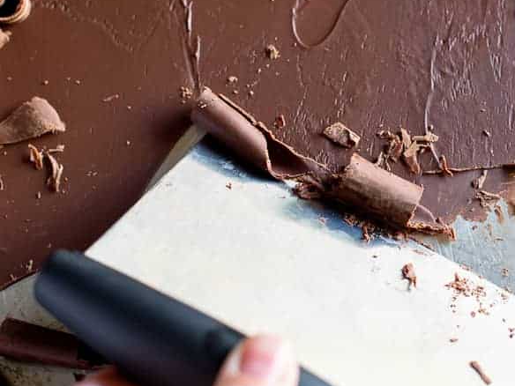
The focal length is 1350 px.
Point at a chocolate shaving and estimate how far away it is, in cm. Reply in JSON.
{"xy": [293, 166], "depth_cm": 43.7}
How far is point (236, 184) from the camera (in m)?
0.43
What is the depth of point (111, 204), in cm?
43.8
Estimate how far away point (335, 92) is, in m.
0.45
